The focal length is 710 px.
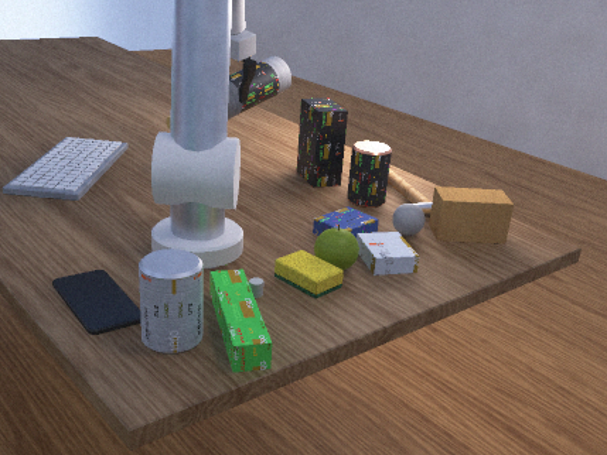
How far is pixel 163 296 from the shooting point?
0.833 meters

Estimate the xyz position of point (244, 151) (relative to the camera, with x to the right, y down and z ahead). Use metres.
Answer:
(-0.130, -0.165, 1.594)

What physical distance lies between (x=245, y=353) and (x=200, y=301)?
87 mm

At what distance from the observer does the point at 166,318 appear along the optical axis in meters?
0.845

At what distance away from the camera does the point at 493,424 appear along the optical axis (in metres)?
1.786

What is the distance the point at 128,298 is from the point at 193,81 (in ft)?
1.025

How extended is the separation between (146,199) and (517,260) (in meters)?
0.660

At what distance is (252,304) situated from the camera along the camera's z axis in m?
0.916

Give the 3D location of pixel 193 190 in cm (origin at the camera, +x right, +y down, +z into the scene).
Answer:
(-15.7, -5.3, 104.0)

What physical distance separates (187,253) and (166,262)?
0.033 m

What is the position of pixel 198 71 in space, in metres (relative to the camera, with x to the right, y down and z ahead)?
(-0.143, -0.214, 1.010)

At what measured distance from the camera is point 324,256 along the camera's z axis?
1.071m

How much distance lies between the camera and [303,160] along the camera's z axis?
57.41 inches

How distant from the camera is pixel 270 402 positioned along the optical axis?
1.821 m

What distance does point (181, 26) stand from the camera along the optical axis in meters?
1.004

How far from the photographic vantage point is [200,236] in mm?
1083
